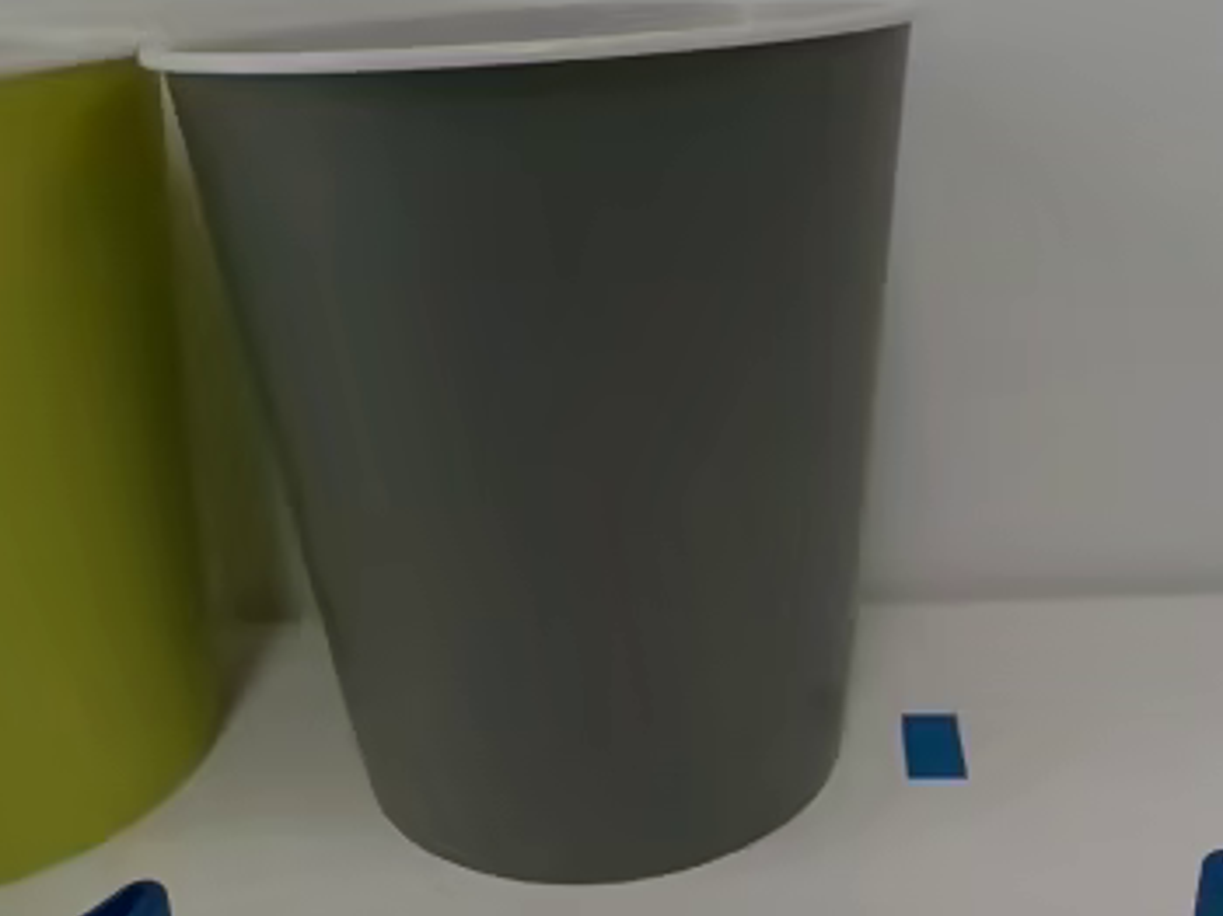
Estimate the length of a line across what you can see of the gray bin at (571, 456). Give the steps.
Real size ≈ 28.3 cm
Edge pixels: (526, 7), (612, 881)
Apparent size = √((612 − 526)² + (881 − 7)²) = 878 px
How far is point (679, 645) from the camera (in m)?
0.362
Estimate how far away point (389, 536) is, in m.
0.349
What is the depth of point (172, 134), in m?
0.437
